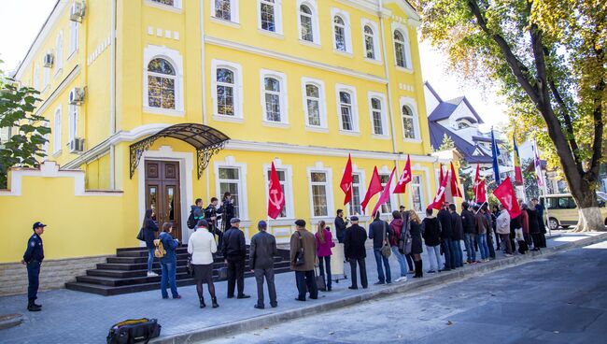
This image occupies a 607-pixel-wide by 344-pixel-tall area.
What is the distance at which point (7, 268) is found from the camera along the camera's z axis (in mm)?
11672

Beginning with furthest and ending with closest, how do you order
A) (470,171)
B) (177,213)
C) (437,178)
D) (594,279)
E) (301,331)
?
(470,171), (437,178), (177,213), (594,279), (301,331)

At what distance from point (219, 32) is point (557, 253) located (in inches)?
600

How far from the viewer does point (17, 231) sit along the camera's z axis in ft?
39.6

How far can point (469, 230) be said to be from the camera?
557 inches

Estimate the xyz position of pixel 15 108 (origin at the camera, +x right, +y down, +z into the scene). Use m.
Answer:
(-9.16, -2.00, 14.02)

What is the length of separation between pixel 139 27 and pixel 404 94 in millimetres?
14238

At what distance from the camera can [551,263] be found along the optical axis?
45.3ft

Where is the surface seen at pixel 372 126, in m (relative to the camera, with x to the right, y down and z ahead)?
(3.41, -2.25, 21.94)

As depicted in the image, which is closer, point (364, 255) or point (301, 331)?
point (301, 331)

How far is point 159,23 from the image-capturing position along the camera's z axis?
15508mm

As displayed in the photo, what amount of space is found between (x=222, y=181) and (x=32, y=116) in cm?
688

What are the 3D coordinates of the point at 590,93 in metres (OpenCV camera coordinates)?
(14.14, -3.84, 21.72)

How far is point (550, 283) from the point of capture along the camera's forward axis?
400 inches

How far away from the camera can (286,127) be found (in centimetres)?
1842

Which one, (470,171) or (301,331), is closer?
(301,331)

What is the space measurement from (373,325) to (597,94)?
20.4 meters

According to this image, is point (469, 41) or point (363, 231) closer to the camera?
point (363, 231)

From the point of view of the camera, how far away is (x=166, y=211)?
14.9m

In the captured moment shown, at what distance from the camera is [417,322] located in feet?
24.2

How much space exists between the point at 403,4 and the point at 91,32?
54.0 ft

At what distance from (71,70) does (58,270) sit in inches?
415

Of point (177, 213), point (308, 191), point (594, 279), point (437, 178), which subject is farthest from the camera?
point (437, 178)
